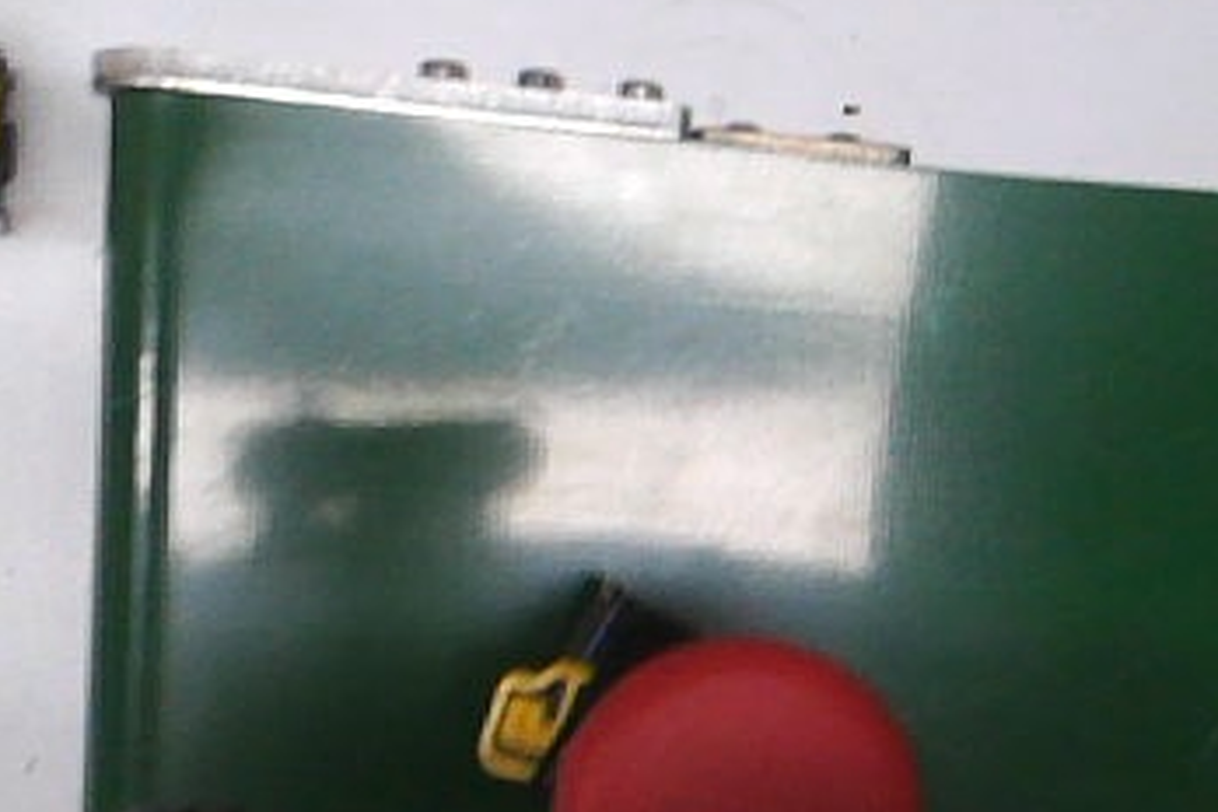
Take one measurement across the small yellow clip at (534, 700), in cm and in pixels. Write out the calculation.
Real size ≈ 1.9 cm
Edge pixels: (493, 776), (557, 659)
Size in pixels = √((557 − 493)² + (776 − 659)²) = 133 px
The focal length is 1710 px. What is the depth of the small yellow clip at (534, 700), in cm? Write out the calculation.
Distance from the camera = focal length × real size ÷ size in pixels = 1710 × 1.9 ÷ 133 = 24.4 cm
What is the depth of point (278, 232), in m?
0.24
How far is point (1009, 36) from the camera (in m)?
0.33
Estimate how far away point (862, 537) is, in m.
0.26
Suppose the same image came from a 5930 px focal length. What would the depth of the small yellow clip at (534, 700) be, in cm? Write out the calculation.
Distance from the camera = focal length × real size ÷ size in pixels = 5930 × 1.9 ÷ 133 = 84.7 cm
